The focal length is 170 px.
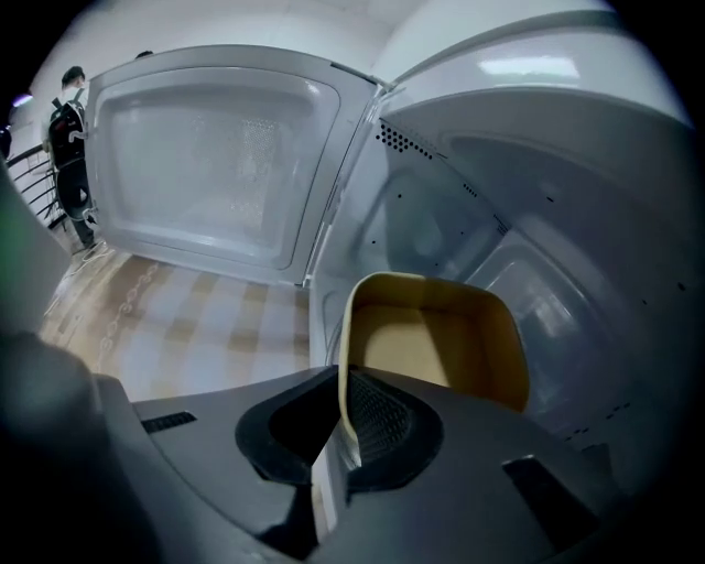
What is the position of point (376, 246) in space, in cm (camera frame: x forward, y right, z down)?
(19.7, 3.0, -4.4)

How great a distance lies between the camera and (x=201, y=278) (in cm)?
17.5

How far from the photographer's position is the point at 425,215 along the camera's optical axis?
17.2 centimetres

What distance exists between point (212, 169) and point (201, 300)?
0.145 meters

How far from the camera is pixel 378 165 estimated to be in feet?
0.422

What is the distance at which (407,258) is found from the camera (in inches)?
8.49

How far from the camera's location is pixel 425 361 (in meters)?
0.131

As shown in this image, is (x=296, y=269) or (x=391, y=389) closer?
(x=391, y=389)

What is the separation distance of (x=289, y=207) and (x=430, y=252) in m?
0.182

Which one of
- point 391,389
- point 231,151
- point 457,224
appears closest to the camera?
point 391,389

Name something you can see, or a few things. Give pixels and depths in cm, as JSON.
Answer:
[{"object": "yellow food container", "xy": [442, 342], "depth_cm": 13.8}]

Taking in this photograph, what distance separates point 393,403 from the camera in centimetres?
6.2

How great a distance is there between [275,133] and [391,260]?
7.31 inches

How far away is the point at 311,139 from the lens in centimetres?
11.0

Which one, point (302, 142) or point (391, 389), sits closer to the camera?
point (391, 389)

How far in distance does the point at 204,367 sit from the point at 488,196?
14.21 inches

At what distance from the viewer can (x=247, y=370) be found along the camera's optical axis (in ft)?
0.472

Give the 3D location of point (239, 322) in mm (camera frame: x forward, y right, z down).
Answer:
(170, -129, 46)
